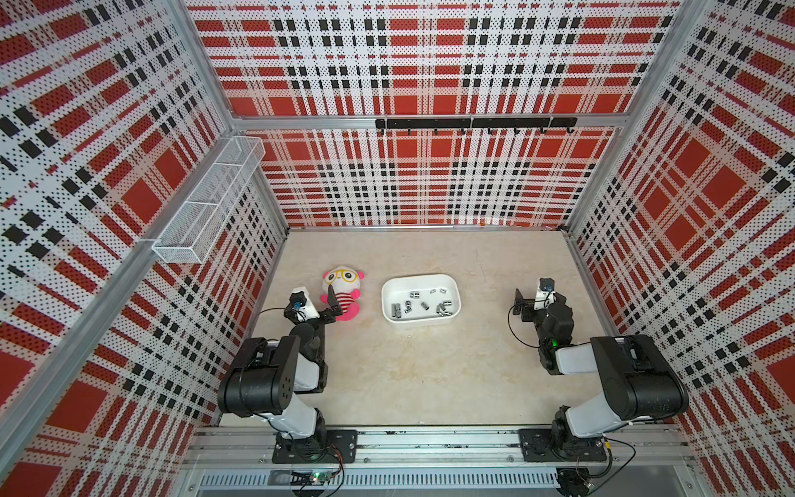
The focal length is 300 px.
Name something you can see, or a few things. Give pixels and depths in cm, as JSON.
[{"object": "white plastic storage box", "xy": [406, 298], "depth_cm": 101.7}, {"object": "white wire mesh basket", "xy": [189, 238], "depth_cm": 69.4}]
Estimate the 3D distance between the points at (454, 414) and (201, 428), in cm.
66.4
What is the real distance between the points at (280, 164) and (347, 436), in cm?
87.6
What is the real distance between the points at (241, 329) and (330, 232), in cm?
48.9
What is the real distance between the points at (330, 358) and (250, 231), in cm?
51.8
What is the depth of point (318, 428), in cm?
66.7
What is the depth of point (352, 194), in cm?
117.7
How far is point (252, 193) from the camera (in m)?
1.064
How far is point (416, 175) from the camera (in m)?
1.110
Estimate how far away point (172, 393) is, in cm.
70.5
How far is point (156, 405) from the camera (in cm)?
65.9
